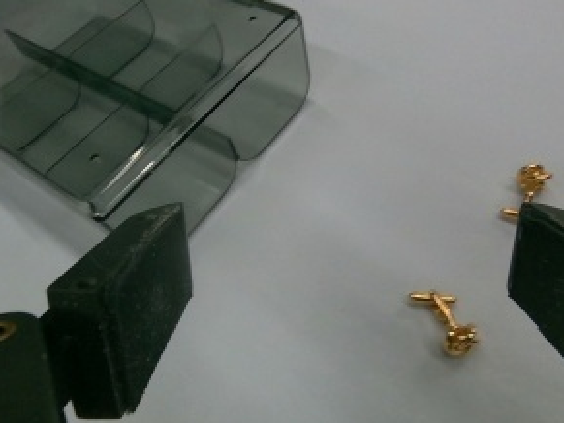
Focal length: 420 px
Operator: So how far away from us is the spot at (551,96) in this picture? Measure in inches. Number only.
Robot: 7.8
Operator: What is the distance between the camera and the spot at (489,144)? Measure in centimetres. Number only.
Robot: 18.9
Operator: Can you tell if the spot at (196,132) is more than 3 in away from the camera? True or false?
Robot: True.
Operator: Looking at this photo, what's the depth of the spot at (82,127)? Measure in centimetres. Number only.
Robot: 24.5
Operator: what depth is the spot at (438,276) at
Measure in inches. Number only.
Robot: 6.3
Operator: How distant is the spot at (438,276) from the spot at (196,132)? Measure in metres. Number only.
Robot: 0.110
